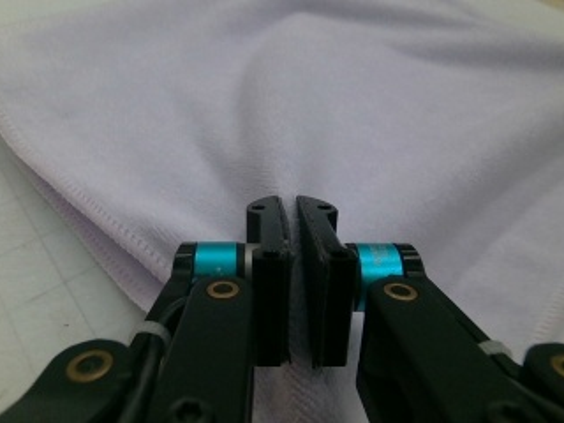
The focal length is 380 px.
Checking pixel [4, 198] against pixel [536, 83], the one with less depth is pixel [4, 198].
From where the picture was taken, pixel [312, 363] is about 0.089 metres away.
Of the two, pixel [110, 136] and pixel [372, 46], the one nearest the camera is pixel [110, 136].
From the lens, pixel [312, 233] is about 0.090 metres away.
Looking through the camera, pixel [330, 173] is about 0.172 metres away.
